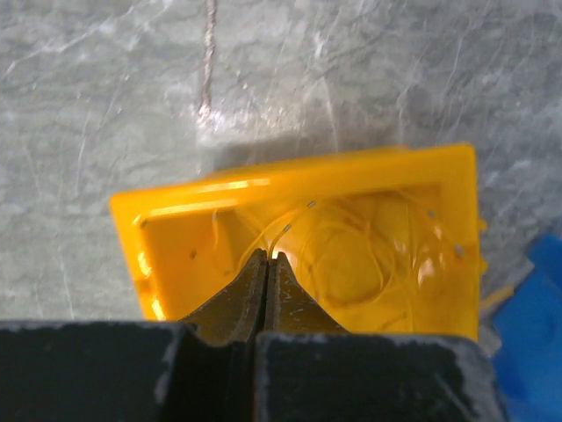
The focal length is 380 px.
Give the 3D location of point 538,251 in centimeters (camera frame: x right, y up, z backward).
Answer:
(12.8, -2.0, -18.4)

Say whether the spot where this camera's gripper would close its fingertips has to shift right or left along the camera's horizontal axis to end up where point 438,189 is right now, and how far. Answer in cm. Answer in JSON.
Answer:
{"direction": "right", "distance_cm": 5.1}

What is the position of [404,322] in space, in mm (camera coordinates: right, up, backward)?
(69, -62, -209)

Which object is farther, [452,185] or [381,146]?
[381,146]

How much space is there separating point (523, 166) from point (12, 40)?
0.875ft

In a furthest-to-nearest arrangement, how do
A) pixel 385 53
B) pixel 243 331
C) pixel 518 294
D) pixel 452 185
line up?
pixel 518 294 > pixel 385 53 > pixel 452 185 > pixel 243 331

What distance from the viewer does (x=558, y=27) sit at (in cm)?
16.2

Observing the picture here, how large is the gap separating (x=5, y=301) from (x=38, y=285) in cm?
3.0

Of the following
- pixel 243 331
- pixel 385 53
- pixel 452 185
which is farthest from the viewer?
pixel 385 53

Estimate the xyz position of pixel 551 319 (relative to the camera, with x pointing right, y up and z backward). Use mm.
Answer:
(120, -48, -164)

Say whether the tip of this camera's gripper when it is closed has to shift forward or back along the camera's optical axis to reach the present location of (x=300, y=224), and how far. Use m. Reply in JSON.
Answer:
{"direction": "forward", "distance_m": 0.054}

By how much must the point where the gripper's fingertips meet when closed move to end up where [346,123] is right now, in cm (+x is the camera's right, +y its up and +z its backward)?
(3.6, 6.1, -3.7)

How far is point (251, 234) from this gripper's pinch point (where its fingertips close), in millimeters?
61

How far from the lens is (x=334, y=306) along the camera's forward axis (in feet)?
0.706

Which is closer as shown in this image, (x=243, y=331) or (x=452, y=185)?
(x=243, y=331)

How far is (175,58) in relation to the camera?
189 millimetres

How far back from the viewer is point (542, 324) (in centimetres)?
16.8

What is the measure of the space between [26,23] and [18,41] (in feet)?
0.036

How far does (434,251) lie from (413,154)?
3.9 cm

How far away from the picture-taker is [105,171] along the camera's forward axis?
213 millimetres

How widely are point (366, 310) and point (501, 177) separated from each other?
0.099 metres

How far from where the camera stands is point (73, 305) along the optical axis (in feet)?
0.804

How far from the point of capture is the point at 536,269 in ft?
0.632

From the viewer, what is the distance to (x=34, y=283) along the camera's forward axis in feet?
0.801

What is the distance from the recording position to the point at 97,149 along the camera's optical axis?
8.27 inches

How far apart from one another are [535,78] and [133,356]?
0.201 metres
